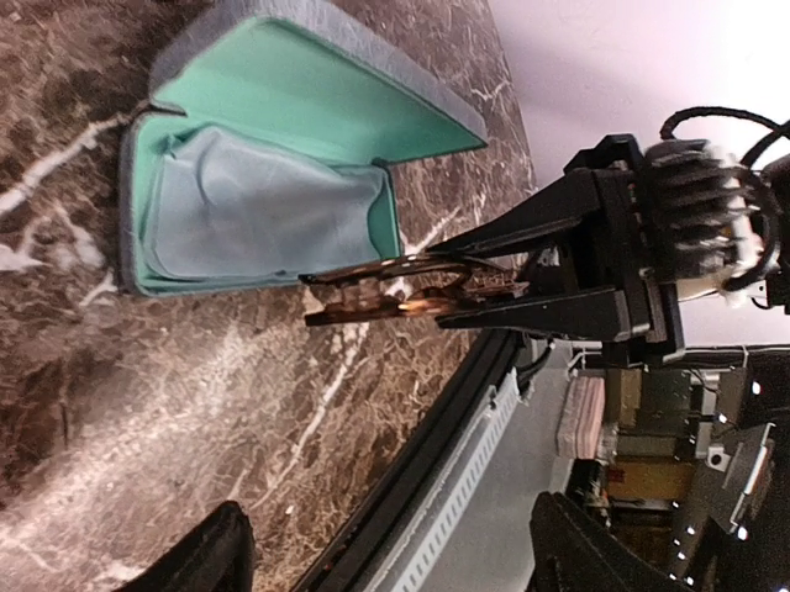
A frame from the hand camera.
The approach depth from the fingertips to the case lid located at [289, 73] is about 90 millimeters.
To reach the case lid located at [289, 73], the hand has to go left.
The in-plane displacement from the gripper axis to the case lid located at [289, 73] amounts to 36 millimeters left and 105 millimeters up.
